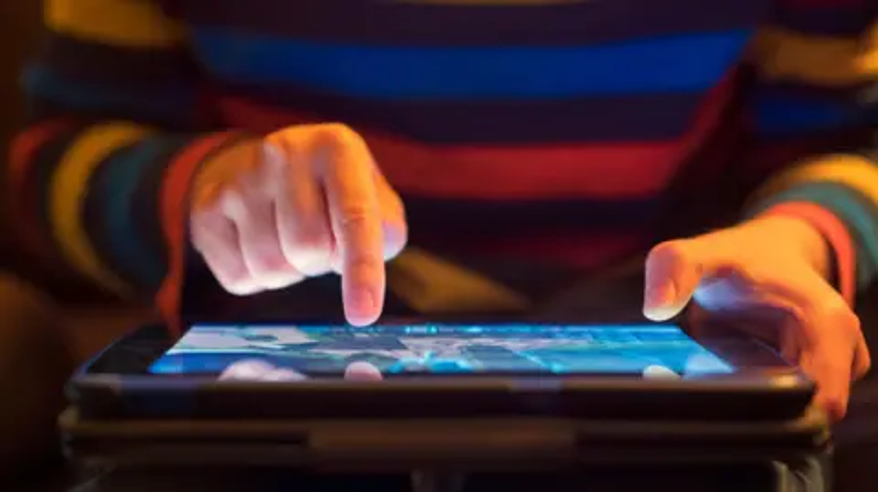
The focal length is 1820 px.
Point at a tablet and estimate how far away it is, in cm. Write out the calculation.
Location: (445, 372)
Edge pixels: (77, 377), (813, 388)
Apparent size = sqrt((813 - 77)**2 + (388 - 377)**2) = 736 px
Physical size ~ 23.9 cm
Distance = focal length * physical size / apparent size = 1820 * 23.9 / 736 = 59.1 cm
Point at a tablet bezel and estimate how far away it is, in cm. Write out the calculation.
Location: (425, 392)
Edge pixels: (68, 386), (809, 397)
Apparent size = sqrt((809 - 68)**2 + (397 - 386)**2) = 741 px
Physical size ~ 23.3 cm
Distance = focal length * physical size / apparent size = 1820 * 23.3 / 741 = 57.2 cm
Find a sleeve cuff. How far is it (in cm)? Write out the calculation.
Location: (831, 236)
Edge pixels: (796, 202), (855, 295)
Apparent size = sqrt((855 - 796)**2 + (295 - 202)**2) = 110 px
Physical size ~ 4.8 cm
Distance = focal length * physical size / apparent size = 1820 * 4.8 / 110 = 79.4 cm
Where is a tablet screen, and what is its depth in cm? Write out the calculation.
Location: (447, 352)
Edge pixels: (167, 352), (732, 368)
Apparent size = sqrt((732 - 167)**2 + (368 - 352)**2) = 565 px
Physical size ~ 20.4 cm
Distance = focal length * physical size / apparent size = 1820 * 20.4 / 565 = 65.7 cm
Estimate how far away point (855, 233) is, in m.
0.803
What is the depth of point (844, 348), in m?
0.707
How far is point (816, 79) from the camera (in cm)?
93.7
